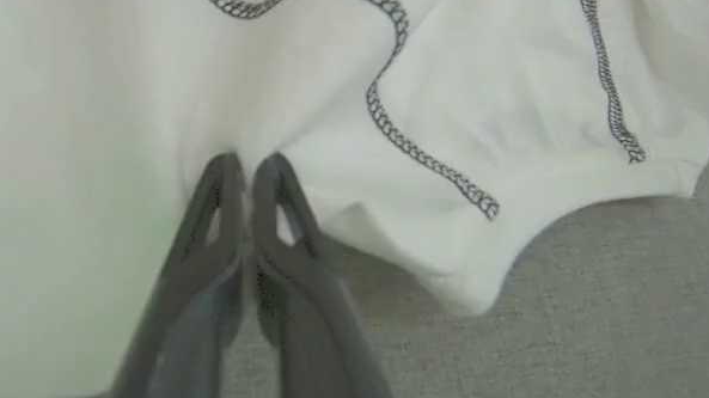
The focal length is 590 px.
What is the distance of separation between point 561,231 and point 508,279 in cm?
3.8

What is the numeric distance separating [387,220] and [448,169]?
50 mm

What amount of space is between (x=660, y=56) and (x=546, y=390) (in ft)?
0.72

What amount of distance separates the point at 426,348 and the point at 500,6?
174 millimetres

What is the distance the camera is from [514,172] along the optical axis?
0.817 ft

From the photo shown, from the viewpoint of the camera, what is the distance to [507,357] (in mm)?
192

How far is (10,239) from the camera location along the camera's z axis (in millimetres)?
137

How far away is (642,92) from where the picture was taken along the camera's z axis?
0.32 m

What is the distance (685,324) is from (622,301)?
0.03 meters

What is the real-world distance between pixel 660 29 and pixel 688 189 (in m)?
0.11

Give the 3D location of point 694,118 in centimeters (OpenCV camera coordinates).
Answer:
(16.5, -4.1, 32.2)

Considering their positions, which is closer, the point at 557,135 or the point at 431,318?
the point at 431,318

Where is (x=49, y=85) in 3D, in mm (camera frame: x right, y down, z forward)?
(-89, -33, 157)

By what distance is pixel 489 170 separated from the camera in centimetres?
24.1

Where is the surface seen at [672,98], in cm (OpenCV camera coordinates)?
(15.8, -5.2, 32.6)

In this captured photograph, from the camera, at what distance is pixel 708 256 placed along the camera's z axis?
10.17 inches

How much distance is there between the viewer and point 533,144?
26.5 cm

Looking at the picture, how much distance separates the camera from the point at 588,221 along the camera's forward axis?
0.789 feet

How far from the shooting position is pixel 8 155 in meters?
0.14
